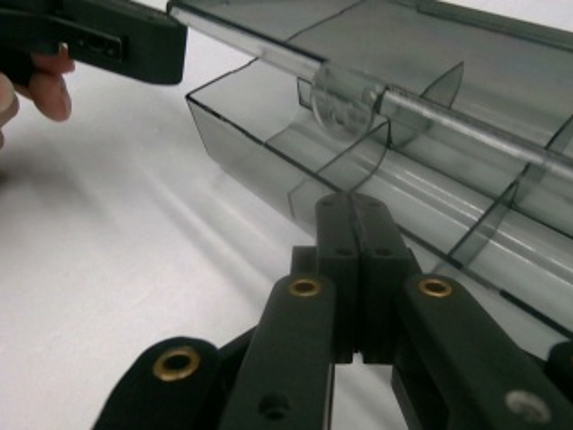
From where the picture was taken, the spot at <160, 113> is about 24.5 centimetres away.
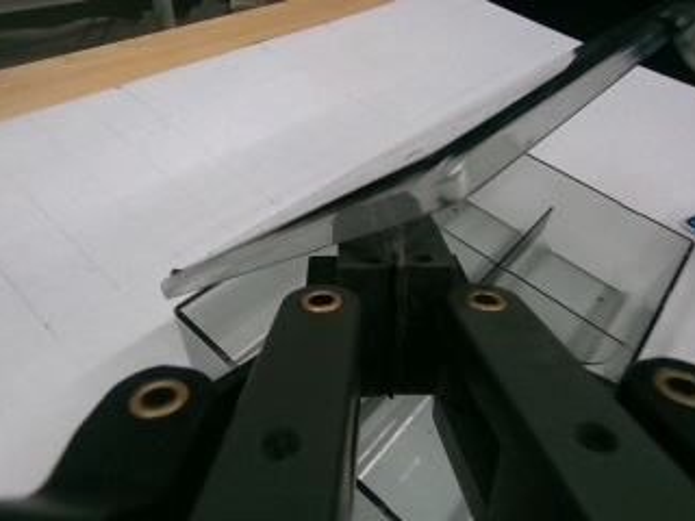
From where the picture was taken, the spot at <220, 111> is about 31.3 centimetres away.
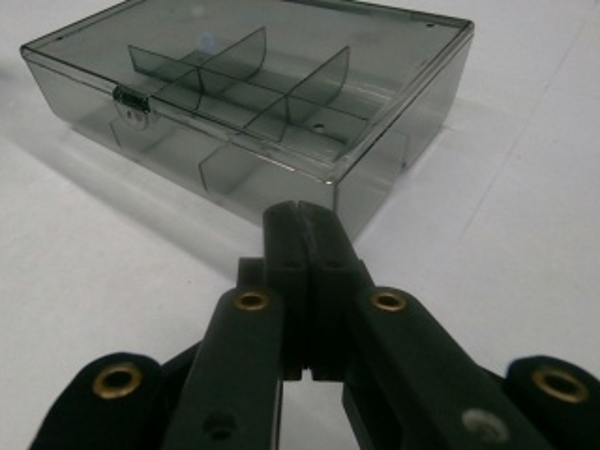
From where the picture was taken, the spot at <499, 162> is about 19.6 centimetres away.
